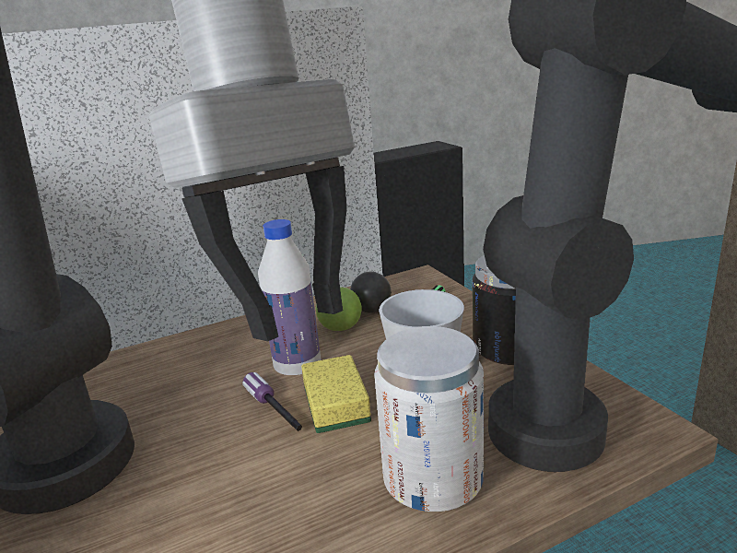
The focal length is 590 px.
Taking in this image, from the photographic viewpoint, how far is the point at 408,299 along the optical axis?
666 millimetres

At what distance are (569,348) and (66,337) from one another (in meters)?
0.422

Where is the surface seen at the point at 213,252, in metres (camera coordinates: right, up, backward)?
(-0.085, 0.013, -0.325)

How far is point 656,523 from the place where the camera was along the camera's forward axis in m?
1.599

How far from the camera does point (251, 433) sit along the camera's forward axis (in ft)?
1.955

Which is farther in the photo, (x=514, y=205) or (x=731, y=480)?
(x=731, y=480)

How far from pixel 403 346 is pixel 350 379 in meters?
0.159

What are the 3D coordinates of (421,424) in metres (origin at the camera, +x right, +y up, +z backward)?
(0.040, -0.111, -0.443)

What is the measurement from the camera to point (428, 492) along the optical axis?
1.540ft

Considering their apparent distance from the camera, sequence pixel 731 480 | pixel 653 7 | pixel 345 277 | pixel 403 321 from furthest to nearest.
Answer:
1. pixel 731 480
2. pixel 345 277
3. pixel 403 321
4. pixel 653 7

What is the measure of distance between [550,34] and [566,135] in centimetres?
7.0

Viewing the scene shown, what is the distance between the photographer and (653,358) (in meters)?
2.314

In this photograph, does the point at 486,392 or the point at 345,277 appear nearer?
the point at 486,392

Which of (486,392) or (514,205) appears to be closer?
(514,205)

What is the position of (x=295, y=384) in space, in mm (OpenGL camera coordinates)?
(-83, -122, -670)

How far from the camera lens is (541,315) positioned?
479 mm

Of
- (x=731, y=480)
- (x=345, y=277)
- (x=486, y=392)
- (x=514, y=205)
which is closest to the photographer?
(x=514, y=205)

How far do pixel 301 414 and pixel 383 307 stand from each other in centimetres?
14.2

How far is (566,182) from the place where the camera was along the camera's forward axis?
0.435 meters

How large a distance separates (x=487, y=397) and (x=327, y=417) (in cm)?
17.0

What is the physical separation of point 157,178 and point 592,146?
27.31 inches

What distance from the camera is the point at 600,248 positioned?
1.452ft

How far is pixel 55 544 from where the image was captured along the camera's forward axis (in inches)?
19.07
